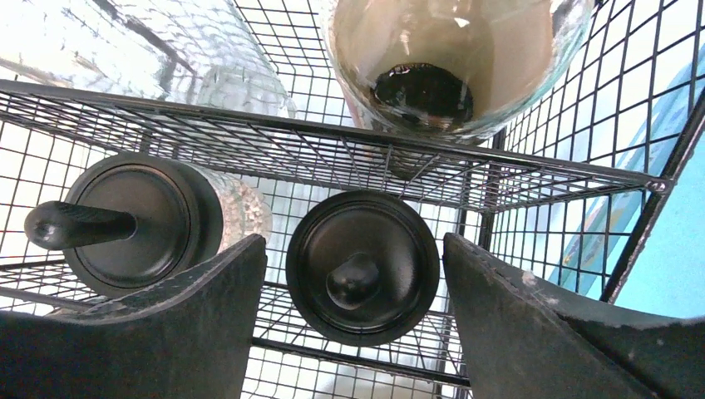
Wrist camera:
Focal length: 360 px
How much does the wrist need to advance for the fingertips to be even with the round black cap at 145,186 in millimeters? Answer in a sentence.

To be level with the round black cap at 145,186, the gripper must still advance 17 millimeters.

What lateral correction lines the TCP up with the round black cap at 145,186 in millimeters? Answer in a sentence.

I need to move sideways to line up with the round black cap at 145,186, and the move is 87 millimeters to the left.

